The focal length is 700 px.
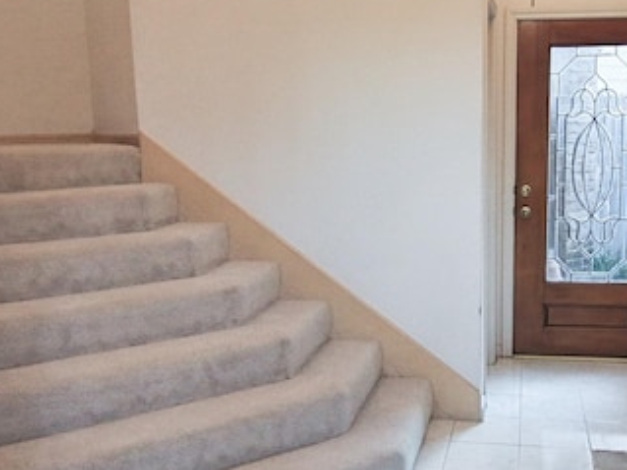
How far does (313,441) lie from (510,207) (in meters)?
1.94

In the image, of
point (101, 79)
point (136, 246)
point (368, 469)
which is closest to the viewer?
point (368, 469)

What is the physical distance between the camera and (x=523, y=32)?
377cm

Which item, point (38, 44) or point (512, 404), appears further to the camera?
point (38, 44)

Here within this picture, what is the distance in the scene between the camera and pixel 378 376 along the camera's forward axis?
10.7 ft

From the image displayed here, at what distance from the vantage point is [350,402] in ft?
9.07

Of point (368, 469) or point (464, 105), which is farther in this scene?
point (464, 105)

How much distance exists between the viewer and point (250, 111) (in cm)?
338

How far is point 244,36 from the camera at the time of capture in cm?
334

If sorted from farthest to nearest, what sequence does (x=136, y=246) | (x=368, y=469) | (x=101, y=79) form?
1. (x=101, y=79)
2. (x=136, y=246)
3. (x=368, y=469)

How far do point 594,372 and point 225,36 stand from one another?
2.66 meters

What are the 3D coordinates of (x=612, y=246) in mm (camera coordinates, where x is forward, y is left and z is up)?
(3820, -1731, -70)

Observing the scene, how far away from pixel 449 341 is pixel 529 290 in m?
0.98

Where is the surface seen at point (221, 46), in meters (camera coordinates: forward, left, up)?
(3.38, 0.42, 0.88)

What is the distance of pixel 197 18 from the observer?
3.39 meters

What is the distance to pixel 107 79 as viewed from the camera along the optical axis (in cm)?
386

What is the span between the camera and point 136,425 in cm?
248

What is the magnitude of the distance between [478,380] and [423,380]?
0.87 feet

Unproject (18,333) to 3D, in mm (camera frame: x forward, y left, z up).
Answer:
(2588, 989, -337)

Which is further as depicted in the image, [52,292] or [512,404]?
[512,404]

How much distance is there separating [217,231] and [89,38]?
5.01 feet

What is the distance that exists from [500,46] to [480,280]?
1.42 metres

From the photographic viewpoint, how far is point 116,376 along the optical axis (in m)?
2.54
